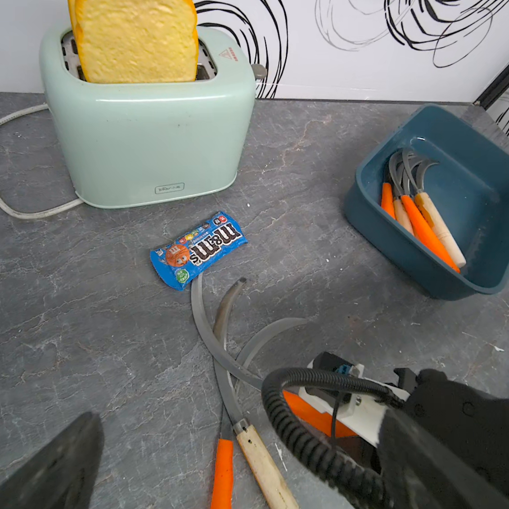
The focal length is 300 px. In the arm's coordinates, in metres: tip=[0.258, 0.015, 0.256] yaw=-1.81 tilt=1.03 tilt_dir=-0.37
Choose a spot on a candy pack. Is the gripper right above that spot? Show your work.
Candy pack: pixel (181, 260)
Where the gripper would land: (188, 437)
Error right in the picture ≈ -0.024 m
Error up in the picture ≈ 0.180 m
Picture right, in the arm's axes = (cos(yaw), sin(yaw)) = (cos(-1.81), sin(-1.81)) = (-0.237, -0.972)
Picture up, in the arm's axes = (-sin(yaw), cos(yaw)) = (0.972, -0.237)
Move = error right · picture right + error up · picture up = -0.024 · (-0.237, -0.972) + 0.180 · (0.972, -0.237) = (0.181, -0.019) m
Target = tip + move = (0.258, 0.015) + (0.181, -0.019) = (0.439, -0.004) m
Distance to move = √(0.181² + (-0.019)²) = 0.182 m
Lined up (within 0.02 m)? 0.182 ≥ 0.02, so no
